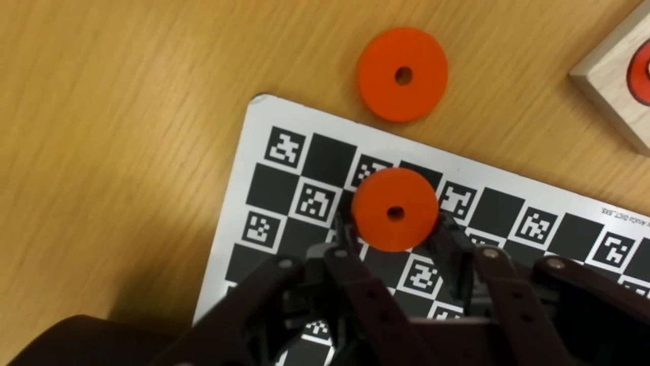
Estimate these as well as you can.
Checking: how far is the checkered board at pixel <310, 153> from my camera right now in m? 0.162 m
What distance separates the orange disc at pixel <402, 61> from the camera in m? 0.147 m
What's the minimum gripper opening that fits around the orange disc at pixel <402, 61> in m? 0.035 m
